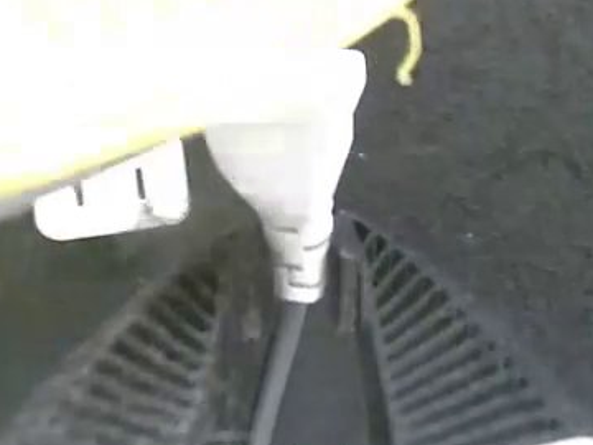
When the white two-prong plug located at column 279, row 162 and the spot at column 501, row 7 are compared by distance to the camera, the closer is the white two-prong plug located at column 279, row 162.
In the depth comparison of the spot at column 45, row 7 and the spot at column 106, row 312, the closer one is the spot at column 45, row 7.
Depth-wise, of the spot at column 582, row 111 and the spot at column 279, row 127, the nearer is the spot at column 279, row 127.
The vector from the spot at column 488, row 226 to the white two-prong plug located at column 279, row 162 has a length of 9.0 centimeters.
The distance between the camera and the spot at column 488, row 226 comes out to 18.2 centimeters.
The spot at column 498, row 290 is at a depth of 18.4 centimeters.
